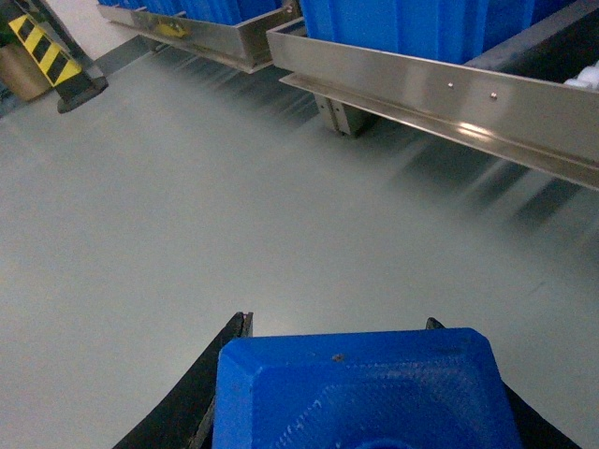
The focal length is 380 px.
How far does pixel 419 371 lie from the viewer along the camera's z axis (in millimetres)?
64

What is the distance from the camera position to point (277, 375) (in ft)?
0.199

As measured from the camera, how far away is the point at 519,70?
491 millimetres

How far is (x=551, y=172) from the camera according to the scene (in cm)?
43.1

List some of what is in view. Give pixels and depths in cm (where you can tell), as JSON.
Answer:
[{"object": "yellow-and-black striped post", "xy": [47, 51], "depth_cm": 234.7}, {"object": "grey floor", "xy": [187, 215]}]

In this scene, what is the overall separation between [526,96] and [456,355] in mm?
454

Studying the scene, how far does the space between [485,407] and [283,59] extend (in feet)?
2.751

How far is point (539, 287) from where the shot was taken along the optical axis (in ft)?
2.265

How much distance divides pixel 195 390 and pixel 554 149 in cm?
48.2

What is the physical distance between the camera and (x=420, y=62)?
0.509 metres

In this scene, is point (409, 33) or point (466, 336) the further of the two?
point (409, 33)

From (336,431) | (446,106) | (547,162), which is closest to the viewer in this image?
(336,431)

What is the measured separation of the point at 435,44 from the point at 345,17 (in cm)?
18.4

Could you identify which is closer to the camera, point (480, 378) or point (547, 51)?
point (480, 378)

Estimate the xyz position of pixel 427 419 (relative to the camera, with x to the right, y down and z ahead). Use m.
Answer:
(0.020, 0.032, 0.064)

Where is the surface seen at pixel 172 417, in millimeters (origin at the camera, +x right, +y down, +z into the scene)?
(-22, 30, 60)

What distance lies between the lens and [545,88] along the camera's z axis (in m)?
0.404

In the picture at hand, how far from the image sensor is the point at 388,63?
1.828ft
